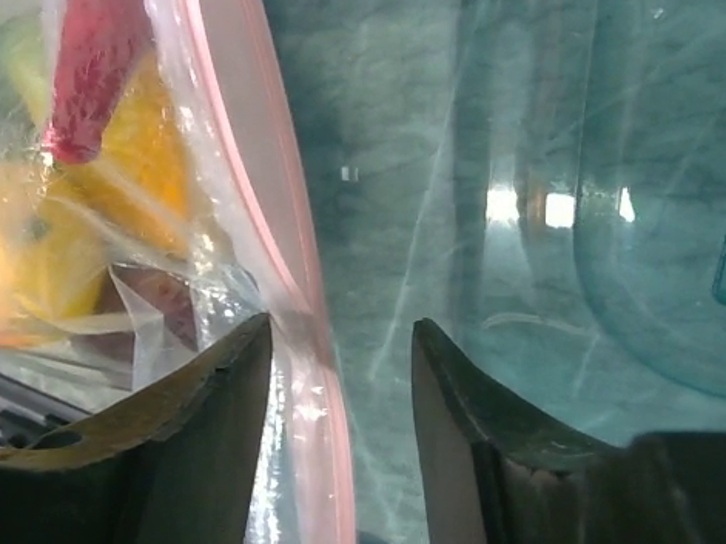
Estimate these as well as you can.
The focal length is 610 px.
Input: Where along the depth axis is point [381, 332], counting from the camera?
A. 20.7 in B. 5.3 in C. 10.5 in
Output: C
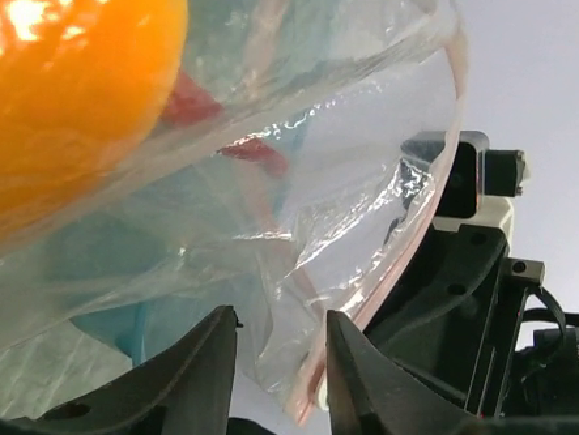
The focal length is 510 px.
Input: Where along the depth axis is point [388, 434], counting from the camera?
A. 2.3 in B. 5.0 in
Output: A
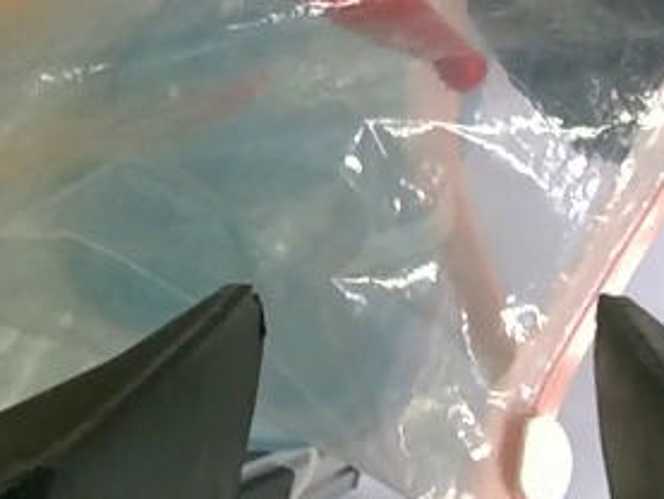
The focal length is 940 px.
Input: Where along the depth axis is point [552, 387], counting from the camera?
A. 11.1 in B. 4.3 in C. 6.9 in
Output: C
